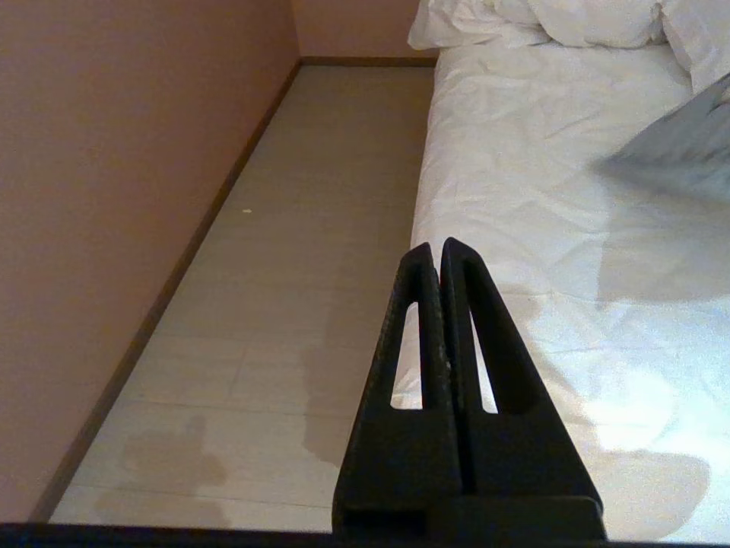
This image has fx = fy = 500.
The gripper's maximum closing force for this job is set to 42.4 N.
- Say how far the spot at pixel x=344, y=202 is from the floor at x=301, y=227. Answer in metres. Leave out the unit.
= 0.18
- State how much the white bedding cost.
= Can't tell from the photo.
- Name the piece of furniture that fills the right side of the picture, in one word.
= Bed
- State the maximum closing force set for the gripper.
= The maximum closing force is set to 42.4 N.
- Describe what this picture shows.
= A black two-fingered gripper points toward the edge of a bed with white bedding, beside a strip of pale floor and a pinkish wall with a brown baseboard.
